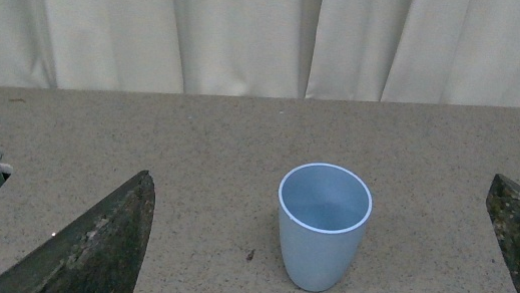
Distance the end effector must still advance to draw even with the cup seen at (325, 199) (centimetres)? 21.6
Need the left-right offset of the cup seen at (325, 199) wrt the fingertips. Report lengths in centimetres. right: 3.3
